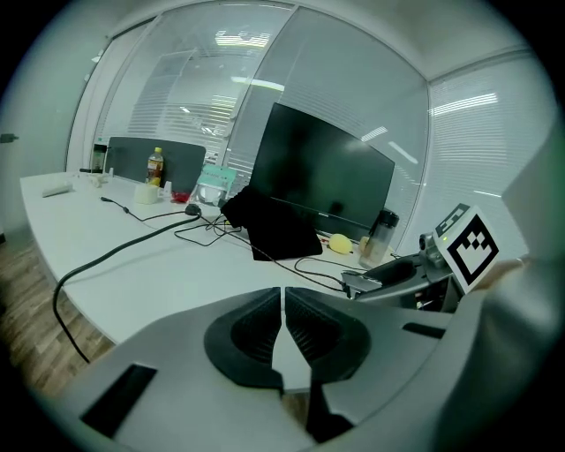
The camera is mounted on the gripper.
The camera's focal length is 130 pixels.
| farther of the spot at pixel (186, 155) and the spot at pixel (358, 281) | spot at pixel (186, 155) |
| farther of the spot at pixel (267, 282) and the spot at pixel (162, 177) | spot at pixel (162, 177) |
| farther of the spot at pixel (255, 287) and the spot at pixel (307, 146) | spot at pixel (307, 146) |
